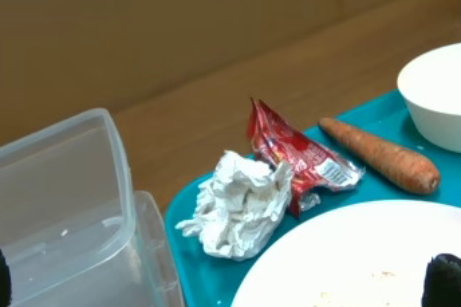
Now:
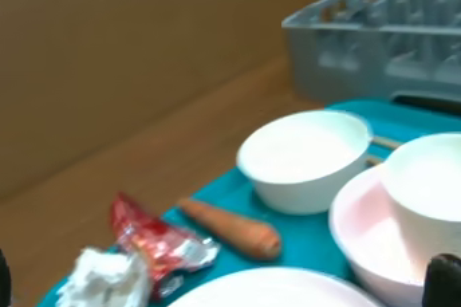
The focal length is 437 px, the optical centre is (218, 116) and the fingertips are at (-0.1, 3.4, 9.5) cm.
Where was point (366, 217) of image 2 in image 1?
out of view
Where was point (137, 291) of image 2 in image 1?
[279, 199]
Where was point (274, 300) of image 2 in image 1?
[426, 235]
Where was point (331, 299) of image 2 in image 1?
out of view
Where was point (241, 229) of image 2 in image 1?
[392, 158]
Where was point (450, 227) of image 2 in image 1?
out of view
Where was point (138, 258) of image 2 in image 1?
[285, 166]
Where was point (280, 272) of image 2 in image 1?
[434, 208]
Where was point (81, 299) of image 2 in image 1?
[220, 197]
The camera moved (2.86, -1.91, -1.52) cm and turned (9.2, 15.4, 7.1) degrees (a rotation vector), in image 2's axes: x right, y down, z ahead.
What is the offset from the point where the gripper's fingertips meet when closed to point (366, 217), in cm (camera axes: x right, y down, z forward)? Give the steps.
Same point in image 1: out of view, so can't triangulate
Depth by eye: about 32.7 cm
Right of the camera = (x - centre x) * depth / focal length = (366 - 218) * 32.7 / 437 = 11.1 cm
Down from the camera = (y - centre y) * depth / focal length = (217 - 116) * 32.7 / 437 = 7.6 cm
Offset = (right, down, depth) - fingertips = (11.1, 7.6, 32.7) - (-0.1, 3.4, 9.5) = (11.2, 4.2, 23.2) cm
Between the fingers? no
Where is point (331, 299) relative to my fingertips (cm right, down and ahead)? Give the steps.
Same point in image 1: out of view, so can't triangulate
Depth by eye: about 28.2 cm
Right of the camera = (x - centre x) * depth / focal length = (331 - 218) * 28.2 / 437 = 7.3 cm
Down from the camera = (y - centre y) * depth / focal length = (299 - 116) * 28.2 / 437 = 11.8 cm
Offset = (right, down, depth) - fingertips = (7.3, 11.8, 28.2) - (-0.1, 3.4, 9.5) = (7.4, 8.4, 18.7) cm
Between the fingers? no
